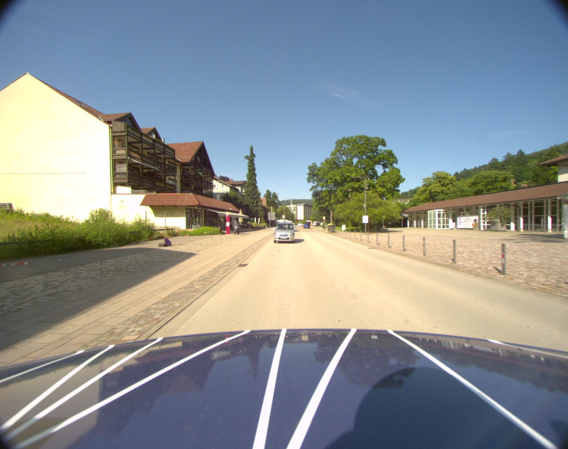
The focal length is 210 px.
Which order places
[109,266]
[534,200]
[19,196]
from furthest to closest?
[19,196] > [534,200] > [109,266]

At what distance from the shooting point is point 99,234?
12.7 metres

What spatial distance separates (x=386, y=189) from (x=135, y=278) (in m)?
38.9

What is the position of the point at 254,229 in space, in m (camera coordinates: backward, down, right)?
(-37.85, 0.88, -5.44)

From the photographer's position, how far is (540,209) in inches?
866

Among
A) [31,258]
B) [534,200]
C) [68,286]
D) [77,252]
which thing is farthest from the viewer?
[534,200]

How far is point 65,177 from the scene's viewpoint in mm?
23546

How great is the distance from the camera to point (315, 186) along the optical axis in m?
59.8

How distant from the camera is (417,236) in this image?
772 inches

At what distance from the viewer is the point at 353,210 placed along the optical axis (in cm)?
2793

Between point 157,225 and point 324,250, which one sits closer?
point 324,250

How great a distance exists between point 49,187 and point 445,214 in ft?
172

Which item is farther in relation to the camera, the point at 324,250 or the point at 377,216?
the point at 377,216

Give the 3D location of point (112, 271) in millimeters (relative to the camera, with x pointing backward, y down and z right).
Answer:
(-7082, 1621, -5892)

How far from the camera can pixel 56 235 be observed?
35.0ft

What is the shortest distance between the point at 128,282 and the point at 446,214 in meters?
39.6

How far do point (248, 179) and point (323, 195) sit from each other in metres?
21.0

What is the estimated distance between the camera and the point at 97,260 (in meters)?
8.90

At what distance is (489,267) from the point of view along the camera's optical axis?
7.32m

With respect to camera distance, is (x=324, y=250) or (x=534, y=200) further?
(x=534, y=200)

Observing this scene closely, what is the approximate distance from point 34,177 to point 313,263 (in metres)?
33.8

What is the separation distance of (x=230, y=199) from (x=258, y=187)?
28.1 ft

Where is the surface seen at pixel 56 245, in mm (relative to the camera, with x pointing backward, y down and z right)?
(-10421, 1072, -11489)
